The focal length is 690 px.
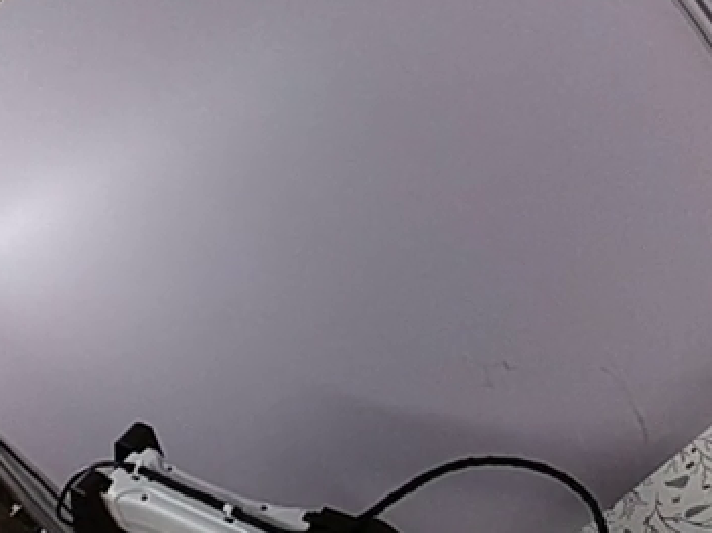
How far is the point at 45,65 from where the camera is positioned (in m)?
0.751

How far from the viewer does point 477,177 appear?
2.464ft

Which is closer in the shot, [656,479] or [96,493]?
[96,493]

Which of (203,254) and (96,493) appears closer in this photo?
(96,493)

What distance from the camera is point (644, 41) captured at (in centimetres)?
71.8

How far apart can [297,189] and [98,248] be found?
24.9 centimetres

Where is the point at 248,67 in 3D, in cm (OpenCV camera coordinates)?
(-12.3, -21.8, 74.3)

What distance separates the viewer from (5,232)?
2.570 ft

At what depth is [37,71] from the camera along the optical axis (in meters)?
0.752

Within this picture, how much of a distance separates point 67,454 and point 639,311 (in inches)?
28.92

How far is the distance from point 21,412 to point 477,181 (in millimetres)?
642

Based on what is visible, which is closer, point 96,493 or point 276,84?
point 96,493

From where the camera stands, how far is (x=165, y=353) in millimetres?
797

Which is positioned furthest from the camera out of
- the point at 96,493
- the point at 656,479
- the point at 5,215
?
the point at 5,215

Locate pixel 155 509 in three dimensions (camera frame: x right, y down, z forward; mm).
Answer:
(-156, 184, 494)

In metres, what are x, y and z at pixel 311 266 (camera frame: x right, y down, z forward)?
(-0.050, 0.000, 0.774)

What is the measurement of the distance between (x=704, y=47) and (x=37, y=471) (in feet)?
3.266

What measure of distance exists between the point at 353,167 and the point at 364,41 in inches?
5.50

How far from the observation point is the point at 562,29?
0.721m

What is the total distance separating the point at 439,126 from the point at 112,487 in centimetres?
49.4

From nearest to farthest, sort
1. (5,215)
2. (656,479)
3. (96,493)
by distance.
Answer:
(96,493), (656,479), (5,215)

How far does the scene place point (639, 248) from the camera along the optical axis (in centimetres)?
75.5

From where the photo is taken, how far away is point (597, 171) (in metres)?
0.744
